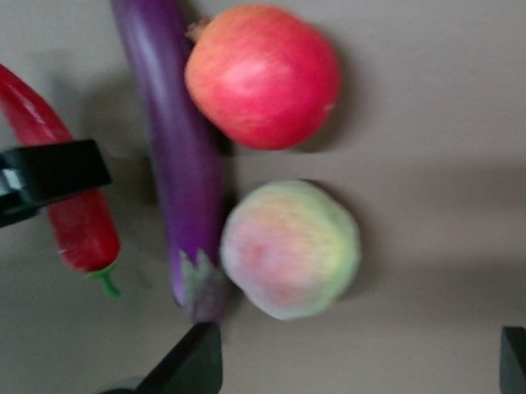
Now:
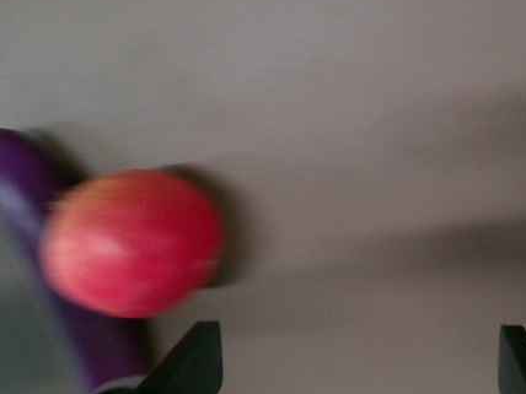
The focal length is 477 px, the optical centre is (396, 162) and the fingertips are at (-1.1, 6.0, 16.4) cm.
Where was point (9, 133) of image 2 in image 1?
out of view
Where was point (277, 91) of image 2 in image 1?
out of view
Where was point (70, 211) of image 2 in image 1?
[212, 32]
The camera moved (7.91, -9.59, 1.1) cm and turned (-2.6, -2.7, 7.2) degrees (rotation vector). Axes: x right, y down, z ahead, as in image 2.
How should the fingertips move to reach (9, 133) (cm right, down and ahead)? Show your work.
Match in image 1: out of view, so can't triangulate
Depth by eye ≈ 27.8 cm
Right of the camera ≈ -22.9 cm
Down from the camera ≈ -1.7 cm
Offset = (right, down, depth) - fingertips = (-22.9, -1.7, 27.8) - (-1.1, 6.0, 16.4) = (-21.8, -7.7, 11.4) cm
Between the fingers? no
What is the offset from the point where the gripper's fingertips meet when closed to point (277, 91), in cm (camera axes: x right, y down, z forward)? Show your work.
Match in image 1: out of view, so can't triangulate
Depth by eye ≈ 26.7 cm
Right of the camera = (x - centre x) * depth / focal length = (277 - 396) * 26.7 / 477 = -6.7 cm
Down from the camera = (y - centre y) * depth / focal length = (91 - 162) * 26.7 / 477 = -4.0 cm
Offset = (right, down, depth) - fingertips = (-6.7, -4.0, 26.7) - (-1.1, 6.0, 16.4) = (-5.6, -10.0, 10.3) cm
Between the fingers? no
